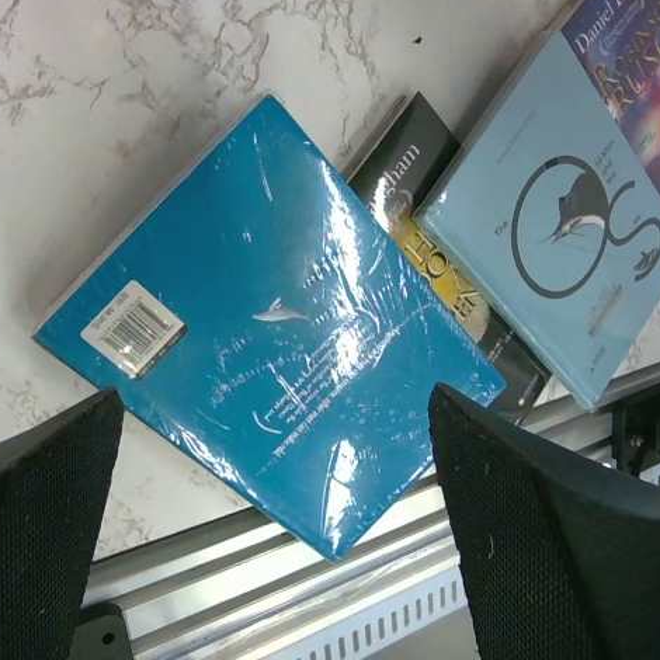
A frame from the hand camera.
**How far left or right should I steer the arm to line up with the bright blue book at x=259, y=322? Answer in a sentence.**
The side-to-side move that centers the gripper on the bright blue book at x=259, y=322 is 7 mm to the left.

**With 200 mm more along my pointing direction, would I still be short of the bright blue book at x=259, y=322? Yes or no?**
No.

